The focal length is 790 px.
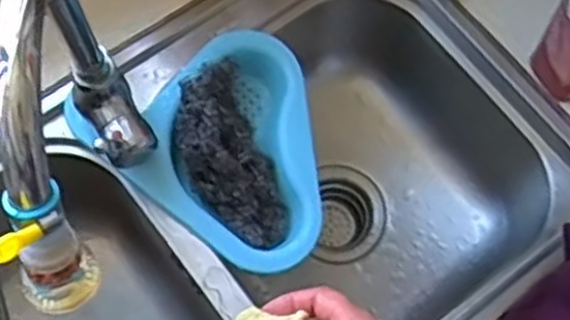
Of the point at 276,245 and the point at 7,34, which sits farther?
the point at 276,245

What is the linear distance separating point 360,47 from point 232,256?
295mm

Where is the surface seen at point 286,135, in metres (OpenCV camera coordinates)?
(0.001, -0.023, 0.741)

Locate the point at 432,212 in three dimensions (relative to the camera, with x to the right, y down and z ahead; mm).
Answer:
(166, 59, 889)

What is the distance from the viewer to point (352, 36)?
33.71 inches

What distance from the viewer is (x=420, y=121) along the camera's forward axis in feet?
2.890

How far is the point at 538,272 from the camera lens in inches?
27.63

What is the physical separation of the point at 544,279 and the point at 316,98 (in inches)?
13.34

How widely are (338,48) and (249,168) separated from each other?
0.712ft

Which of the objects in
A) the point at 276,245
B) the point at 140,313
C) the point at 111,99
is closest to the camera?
the point at 111,99

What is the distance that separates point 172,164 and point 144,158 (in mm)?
30

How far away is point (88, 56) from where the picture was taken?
0.599 meters

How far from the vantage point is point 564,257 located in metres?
0.700

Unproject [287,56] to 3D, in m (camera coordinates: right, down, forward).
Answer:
(0.002, -0.099, 0.757)

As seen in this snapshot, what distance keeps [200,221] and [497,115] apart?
31.0 centimetres

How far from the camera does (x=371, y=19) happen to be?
823mm

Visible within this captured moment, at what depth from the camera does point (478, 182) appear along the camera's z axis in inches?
34.03

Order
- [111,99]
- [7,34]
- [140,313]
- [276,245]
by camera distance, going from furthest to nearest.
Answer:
[140,313] > [276,245] > [111,99] > [7,34]

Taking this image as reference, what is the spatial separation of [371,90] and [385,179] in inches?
4.05

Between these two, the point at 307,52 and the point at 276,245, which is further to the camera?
the point at 307,52

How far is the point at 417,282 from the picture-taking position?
850 millimetres

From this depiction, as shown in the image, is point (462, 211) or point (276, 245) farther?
point (462, 211)

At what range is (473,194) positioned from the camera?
0.872m
